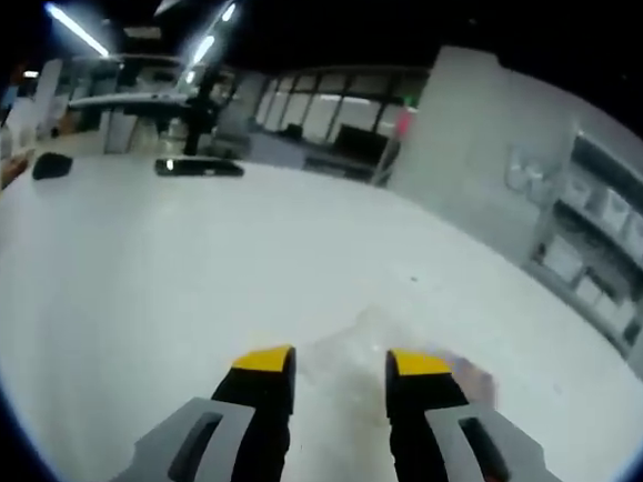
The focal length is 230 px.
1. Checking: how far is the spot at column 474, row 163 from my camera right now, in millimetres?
About 2010 millimetres.
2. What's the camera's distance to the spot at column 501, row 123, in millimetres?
About 1721 millimetres.
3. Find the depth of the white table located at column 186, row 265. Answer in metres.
About 0.159 metres.
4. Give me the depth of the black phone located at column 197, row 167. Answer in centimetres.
About 36.1 centimetres.
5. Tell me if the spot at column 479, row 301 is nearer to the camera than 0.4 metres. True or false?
True.
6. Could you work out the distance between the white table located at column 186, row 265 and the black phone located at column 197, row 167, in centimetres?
About 27.7 centimetres.
